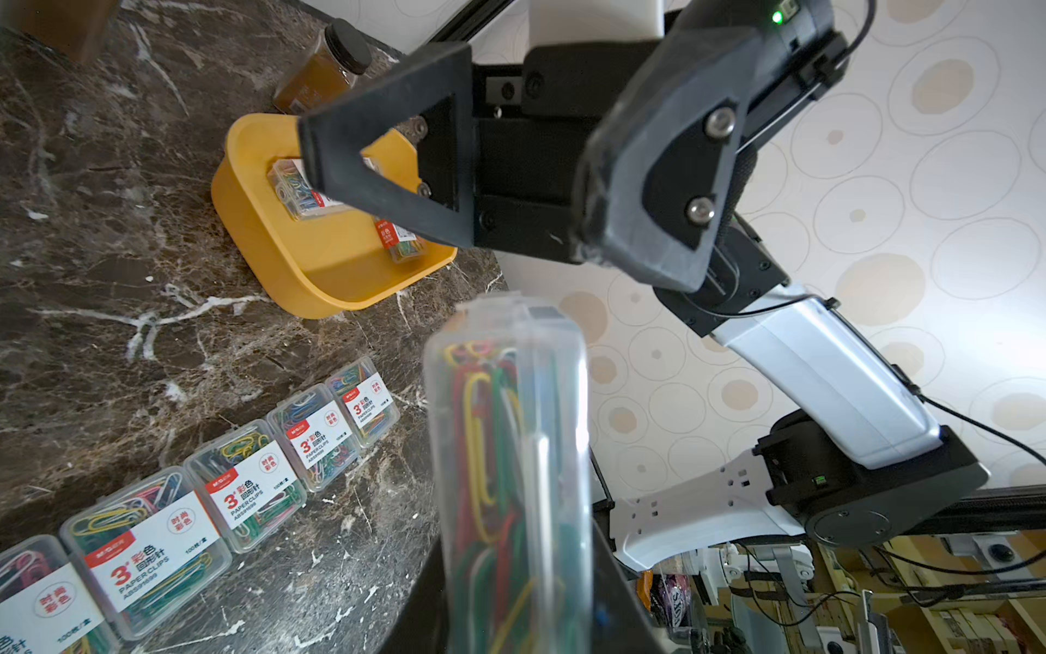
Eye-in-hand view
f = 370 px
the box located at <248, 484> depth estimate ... 24.8 cm
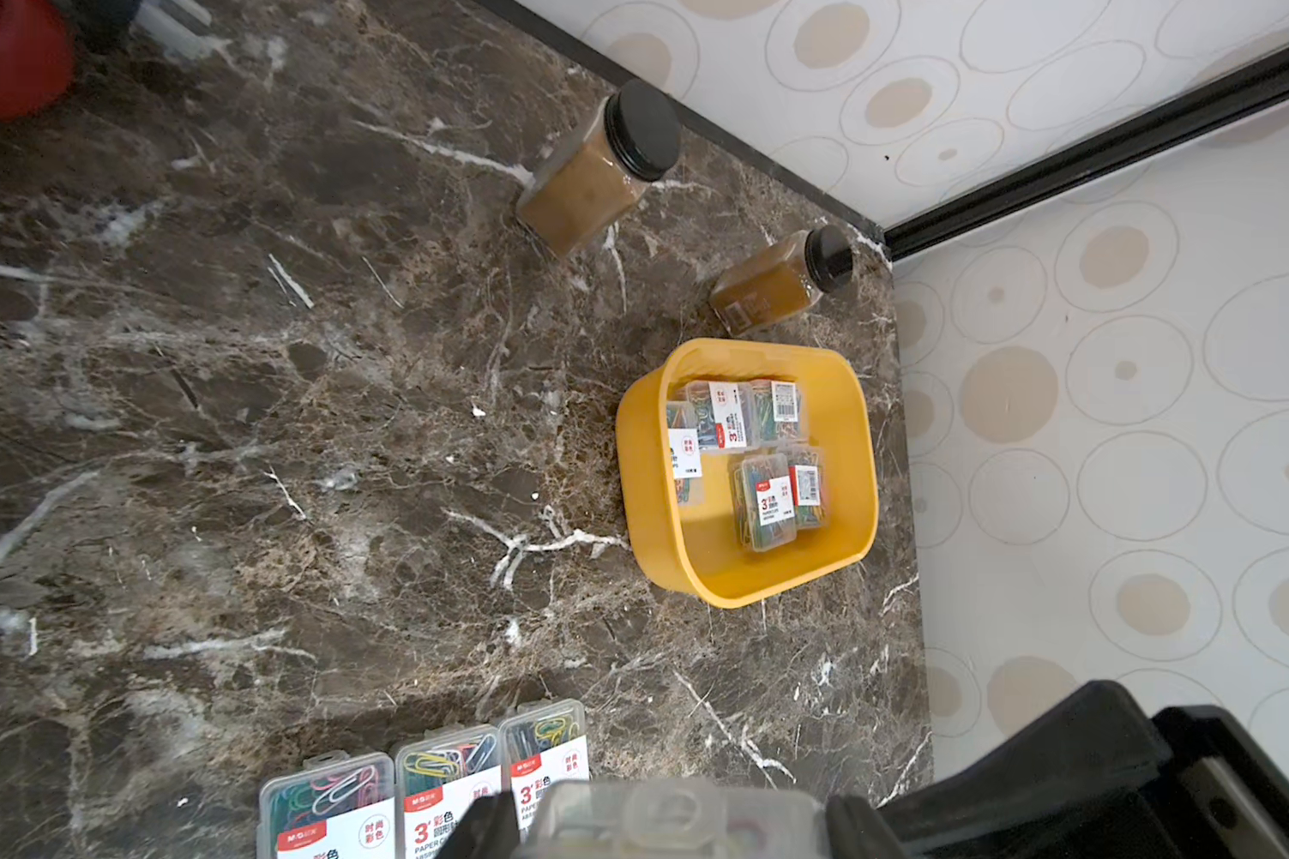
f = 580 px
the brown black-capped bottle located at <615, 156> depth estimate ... 29.9 cm
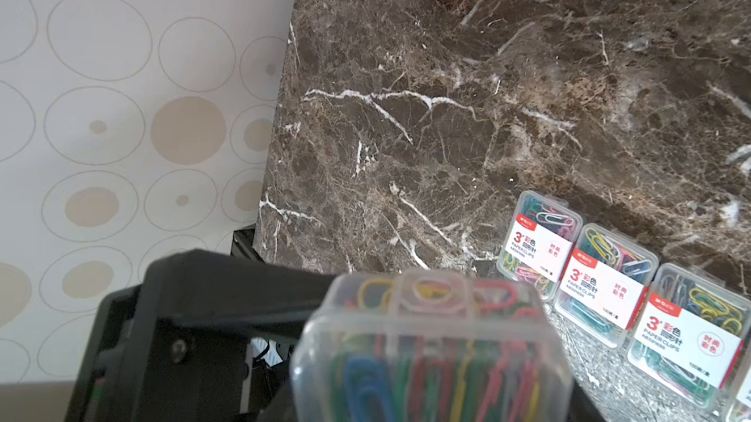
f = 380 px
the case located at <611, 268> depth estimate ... 26.4 cm
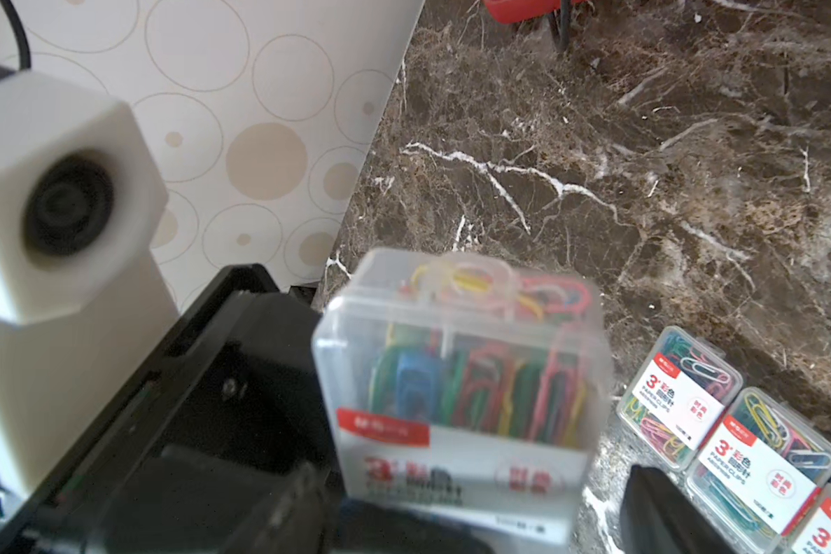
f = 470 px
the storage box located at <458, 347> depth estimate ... 8.1 cm
